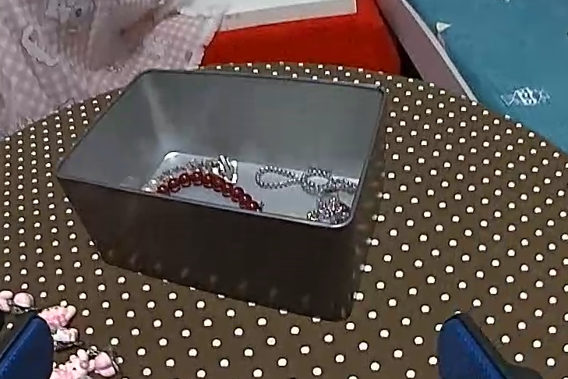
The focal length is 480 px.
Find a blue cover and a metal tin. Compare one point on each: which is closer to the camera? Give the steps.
Blue cover: at (541, 57), depth ≈ 81.7 cm
Metal tin: at (273, 258), depth ≈ 19.6 cm
Depths: 19.6 < 81.7
Closer to the camera: metal tin
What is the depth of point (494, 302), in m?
0.20
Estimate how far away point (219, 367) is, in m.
0.21
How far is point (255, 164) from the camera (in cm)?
29.7
